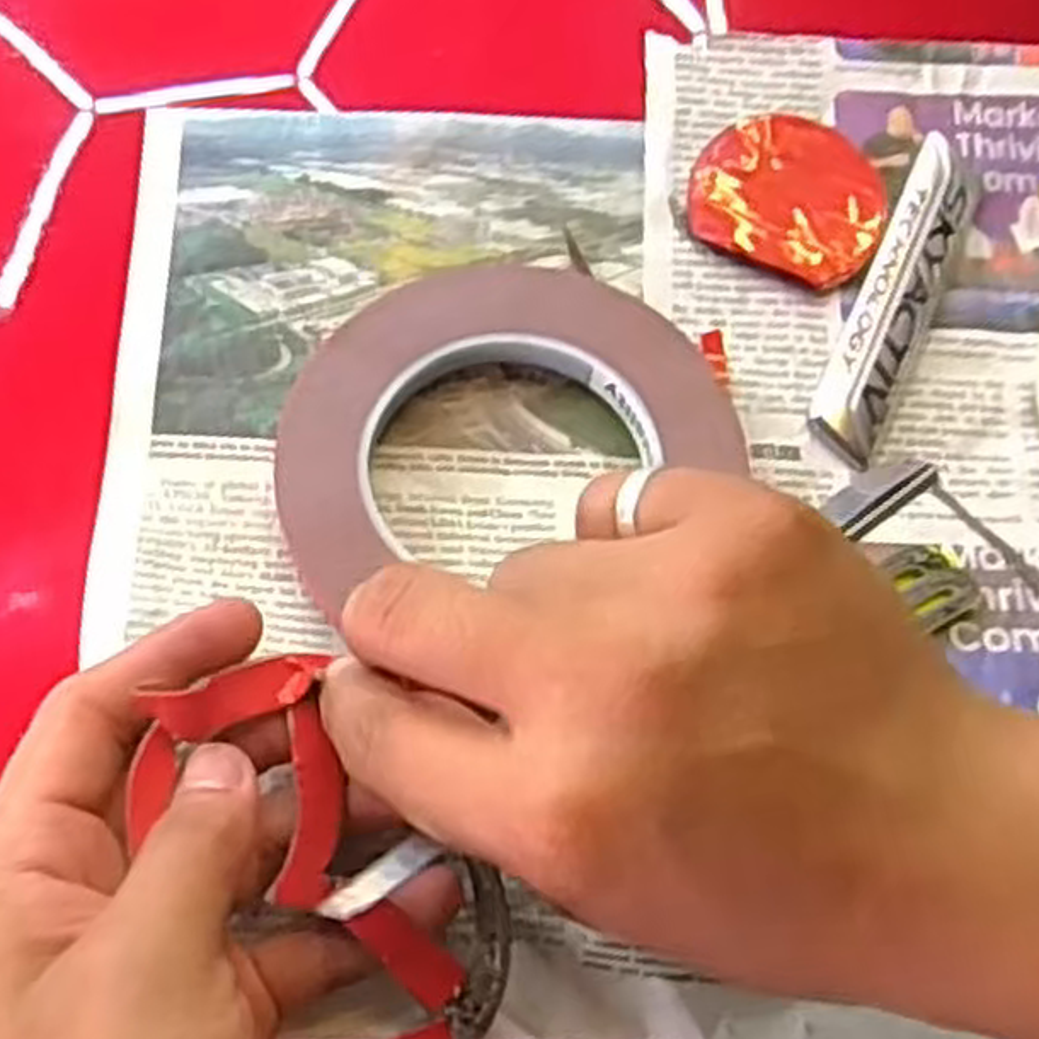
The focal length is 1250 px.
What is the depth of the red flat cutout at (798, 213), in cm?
37.2
